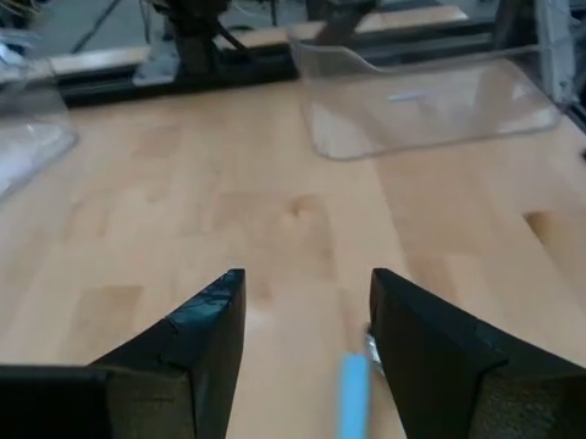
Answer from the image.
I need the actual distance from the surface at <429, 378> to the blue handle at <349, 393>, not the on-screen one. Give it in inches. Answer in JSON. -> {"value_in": 5.8}
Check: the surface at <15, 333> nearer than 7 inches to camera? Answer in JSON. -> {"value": false}
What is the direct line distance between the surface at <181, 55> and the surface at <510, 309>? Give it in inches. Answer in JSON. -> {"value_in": 17.0}
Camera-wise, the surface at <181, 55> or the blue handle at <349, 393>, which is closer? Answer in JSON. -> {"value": "blue handle at <349, 393>"}
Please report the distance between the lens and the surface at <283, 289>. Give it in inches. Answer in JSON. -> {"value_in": 10.7}
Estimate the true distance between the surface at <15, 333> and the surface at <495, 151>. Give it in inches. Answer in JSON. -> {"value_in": 16.0}
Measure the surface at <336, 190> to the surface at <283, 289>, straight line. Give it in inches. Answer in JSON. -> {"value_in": 4.2}
